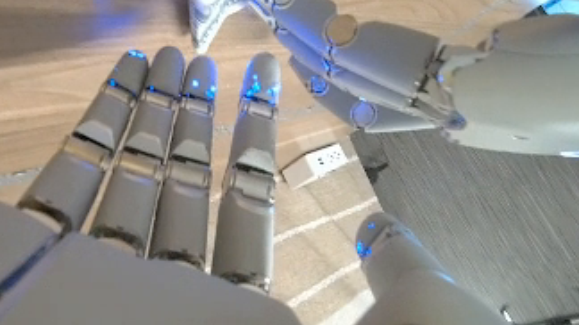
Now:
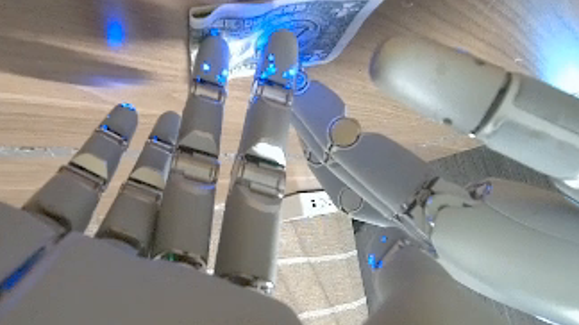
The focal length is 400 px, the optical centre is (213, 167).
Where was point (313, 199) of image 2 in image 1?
[319, 157]
